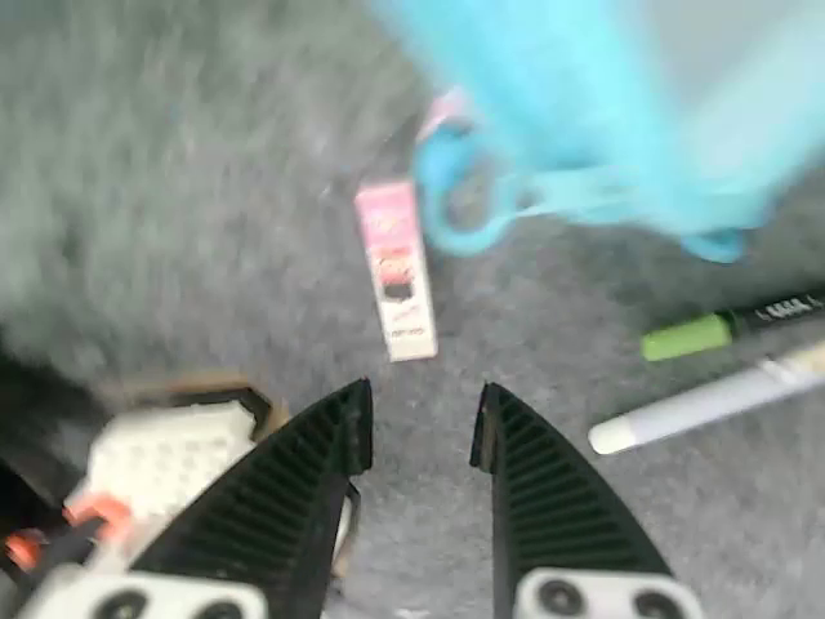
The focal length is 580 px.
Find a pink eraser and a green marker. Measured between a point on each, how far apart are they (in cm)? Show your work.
Pink eraser: pixel (396, 271), depth: about 18.0 cm
Green marker: pixel (735, 323), depth: about 18.8 cm
Difference across the image: about 11.0 cm
Depth difference = 18.8 - 18.0 = 0.8 cm
Distance = sqrt(difference across the image^2 + depth difference^2) = sqrt(11.0^2 + 0.8^2) = 11.0 cm
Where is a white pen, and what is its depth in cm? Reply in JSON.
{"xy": [703, 410], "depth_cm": 20.1}
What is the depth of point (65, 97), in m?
0.171
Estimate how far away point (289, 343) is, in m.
0.209
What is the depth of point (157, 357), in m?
0.214
